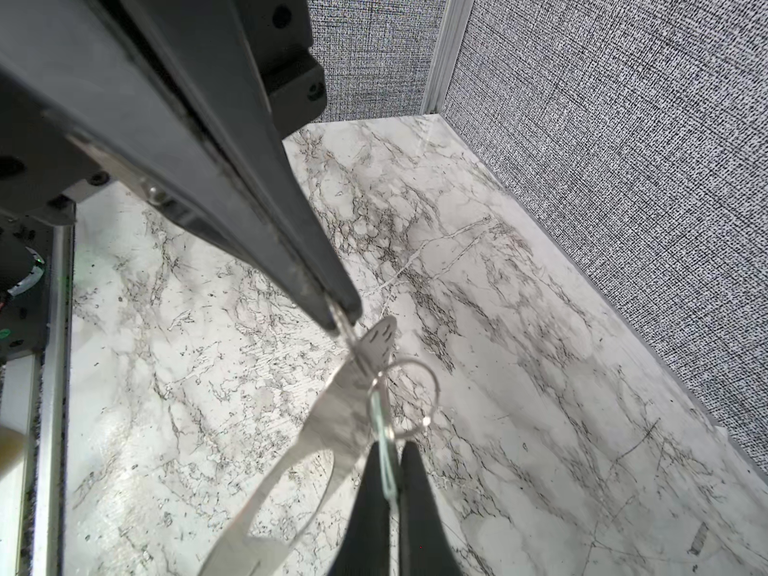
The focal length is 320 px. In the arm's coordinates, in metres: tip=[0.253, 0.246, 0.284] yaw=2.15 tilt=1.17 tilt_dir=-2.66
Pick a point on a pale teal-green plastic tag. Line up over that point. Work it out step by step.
Pale teal-green plastic tag: at (385, 466)
Going straight down, the gripper lands at: (331, 528)
Offset right in the picture ≈ -0.005 m (measured in the arm's xy plane; from this camera angle, the point appears right of the landing spot)
Offset up in the picture ≈ -0.004 m
Picture right, in the arm's axes = (cos(yaw), sin(yaw)) = (cos(2.15), sin(2.15)) = (-0.547, 0.837)
Picture up, in the arm's axes = (-sin(yaw), cos(yaw)) = (-0.837, -0.547)
Move = offset right × picture right + offset up × picture up = -0.005 × (-0.547, 0.837) + (-0.004) × (-0.837, -0.547) = (0.006, -0.002) m
Target = tip + move = (0.253, 0.246) + (0.006, -0.002) = (0.259, 0.244) m
Distance to move = √(0.006² + (-0.002)²) = 0.006 m
Lined up to begin with (within 0.02 m)? 0.006 < 0.02, so yes
